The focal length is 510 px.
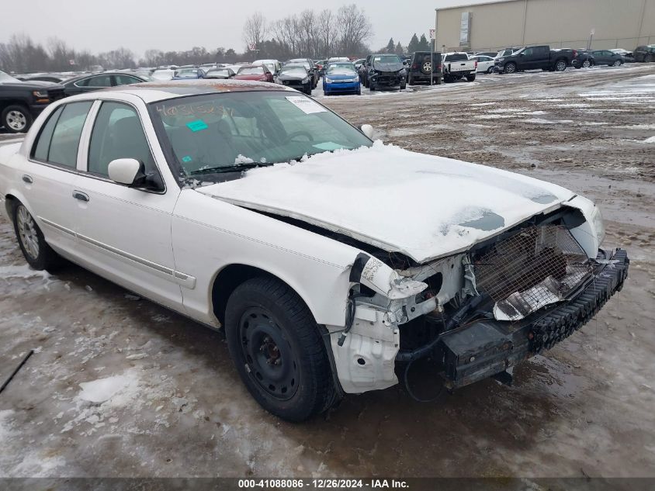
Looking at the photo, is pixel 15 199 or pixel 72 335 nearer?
pixel 72 335

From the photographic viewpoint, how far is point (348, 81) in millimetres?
21766

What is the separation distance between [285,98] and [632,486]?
3205mm

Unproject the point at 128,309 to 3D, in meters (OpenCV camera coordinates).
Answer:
(-1.55, 0.50, 3.99)

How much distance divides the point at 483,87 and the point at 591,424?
77.3 ft

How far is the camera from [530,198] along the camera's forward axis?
2.87 m

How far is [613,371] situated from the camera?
300cm

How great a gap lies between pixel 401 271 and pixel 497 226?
57cm

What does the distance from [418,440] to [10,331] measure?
9.90 ft

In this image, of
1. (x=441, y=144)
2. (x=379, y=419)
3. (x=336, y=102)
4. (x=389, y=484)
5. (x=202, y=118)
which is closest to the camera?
(x=389, y=484)

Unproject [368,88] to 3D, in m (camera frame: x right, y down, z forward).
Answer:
(2.16, -8.33, 27.06)

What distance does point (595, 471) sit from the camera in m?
2.29

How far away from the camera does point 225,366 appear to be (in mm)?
3216

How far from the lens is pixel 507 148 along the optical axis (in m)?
9.18

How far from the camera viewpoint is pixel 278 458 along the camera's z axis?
8.02 feet

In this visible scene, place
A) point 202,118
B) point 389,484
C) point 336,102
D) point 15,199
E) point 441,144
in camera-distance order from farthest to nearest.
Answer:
point 336,102 > point 441,144 > point 15,199 > point 202,118 > point 389,484

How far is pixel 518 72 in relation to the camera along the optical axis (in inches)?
1415

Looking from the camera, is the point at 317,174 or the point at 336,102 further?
the point at 336,102

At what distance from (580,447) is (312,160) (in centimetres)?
222

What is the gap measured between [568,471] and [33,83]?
15525mm

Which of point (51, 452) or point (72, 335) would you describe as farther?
point (72, 335)

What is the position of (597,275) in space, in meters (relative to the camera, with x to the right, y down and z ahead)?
(1.47, 0.16, 2.79)

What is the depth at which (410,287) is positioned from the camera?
2.17 meters
